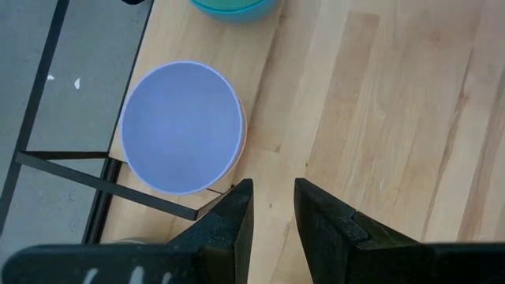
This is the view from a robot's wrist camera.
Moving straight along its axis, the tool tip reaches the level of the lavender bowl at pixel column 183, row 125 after 21.7 cm.
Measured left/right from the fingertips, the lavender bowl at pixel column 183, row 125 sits 10.1 cm left.
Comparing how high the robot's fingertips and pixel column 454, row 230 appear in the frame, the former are higher.
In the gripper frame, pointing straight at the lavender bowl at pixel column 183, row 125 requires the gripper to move down.
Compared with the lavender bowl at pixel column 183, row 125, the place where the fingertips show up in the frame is lower.
